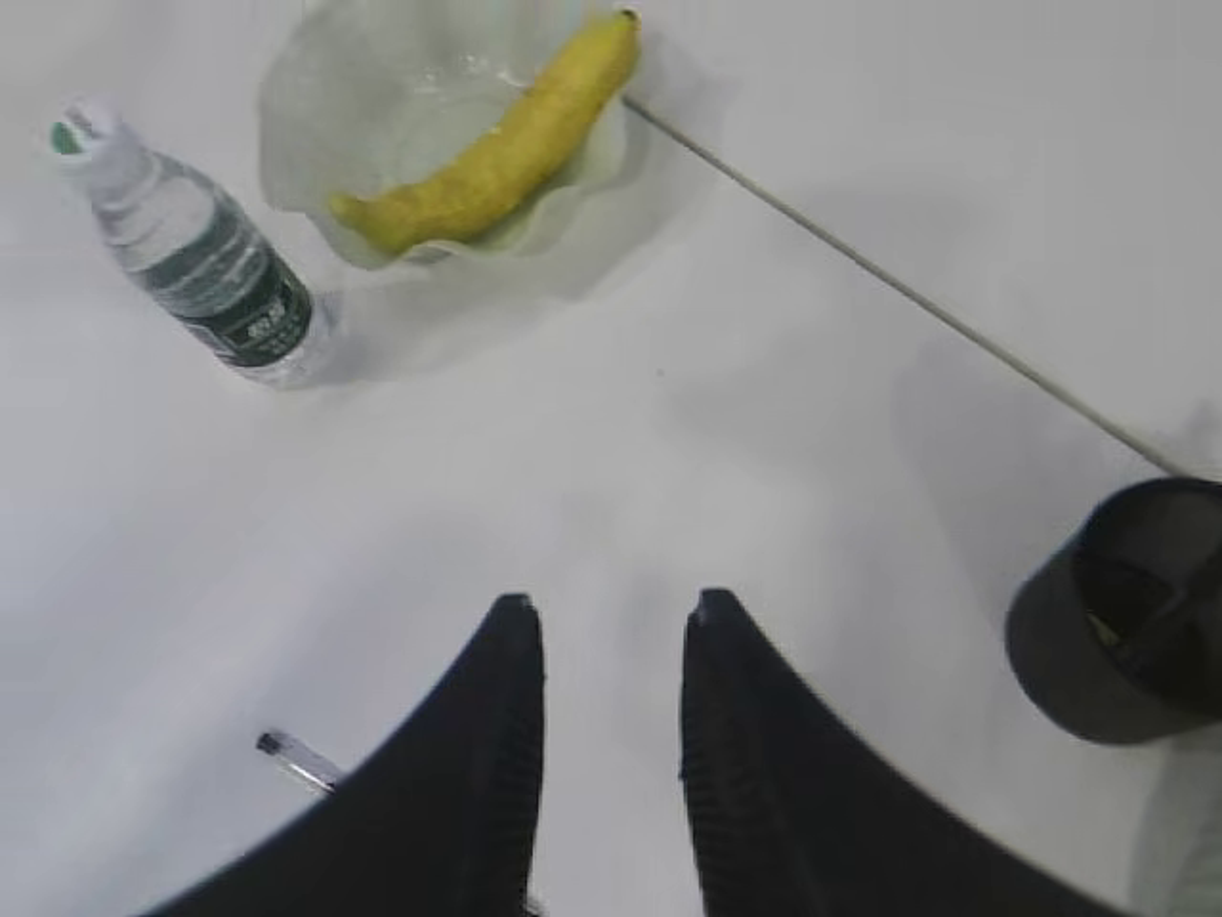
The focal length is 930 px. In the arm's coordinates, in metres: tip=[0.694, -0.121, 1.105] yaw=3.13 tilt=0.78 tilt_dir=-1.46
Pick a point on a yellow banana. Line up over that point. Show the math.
Yellow banana: at (455, 205)
Spot straight below the gripper: (678, 720)
Error right in the picture ≈ -0.112 m
Error up in the picture ≈ 0.271 m
Picture right, in the arm's axes = (cos(yaw), sin(yaw)) = (cos(3.13), sin(3.13)) = (-1.000, 0.012)
Picture up, in the arm's axes = (-sin(yaw), cos(yaw)) = (-0.012, -1.000)
Move = error right * picture right + error up * picture up = -0.112 * (-1.000, 0.012) + 0.271 * (-0.012, -1.000) = (0.109, -0.272) m
Goal = tip + move = (0.694, -0.121) + (0.109, -0.272) = (0.803, -0.393) m
Length of the move = sqrt(0.109^2 + (-0.272)^2) = 0.293 m
Lined up to begin with (within 0.02 m)? 0.293 >= 0.02, so no
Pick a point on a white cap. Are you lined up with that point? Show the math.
White cap: at (104, 157)
Spot straight below the gripper: (678, 720)
Error right in the picture ≈ -0.213 m
Error up in the picture ≈ 0.209 m
Picture right, in the arm's axes = (cos(yaw), sin(yaw)) = (cos(3.13), sin(3.13)) = (-1.000, 0.012)
Picture up, in the arm's axes = (-sin(yaw), cos(yaw)) = (-0.012, -1.000)
Move = error right * picture right + error up * picture up = -0.213 * (-1.000, 0.012) + 0.209 * (-0.012, -1.000) = (0.210, -0.212) m
Goal = tip + move = (0.694, -0.121) + (0.210, -0.212) = (0.904, -0.333) m
Length of the move = sqrt(0.210^2 + (-0.212)^2) = 0.298 m
Lined up (within 0.02 m)? 0.298 >= 0.02, so no
